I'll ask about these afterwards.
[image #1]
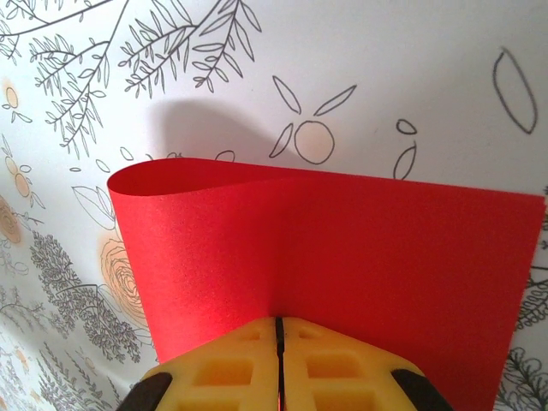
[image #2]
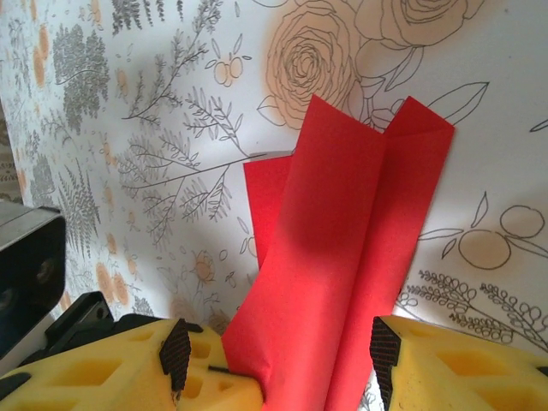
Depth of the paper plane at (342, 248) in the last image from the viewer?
99 millimetres
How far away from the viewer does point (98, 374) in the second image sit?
71 millimetres
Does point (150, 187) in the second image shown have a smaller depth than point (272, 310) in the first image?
no
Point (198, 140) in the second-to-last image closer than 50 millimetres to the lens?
no
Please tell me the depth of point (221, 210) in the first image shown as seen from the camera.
83 millimetres
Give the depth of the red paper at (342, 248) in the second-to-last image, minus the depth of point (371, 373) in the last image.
-43 millimetres
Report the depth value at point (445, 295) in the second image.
94 millimetres
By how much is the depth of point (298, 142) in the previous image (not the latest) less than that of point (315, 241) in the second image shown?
29 millimetres
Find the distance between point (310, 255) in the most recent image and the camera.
103 millimetres
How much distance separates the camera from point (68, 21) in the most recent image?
267 millimetres
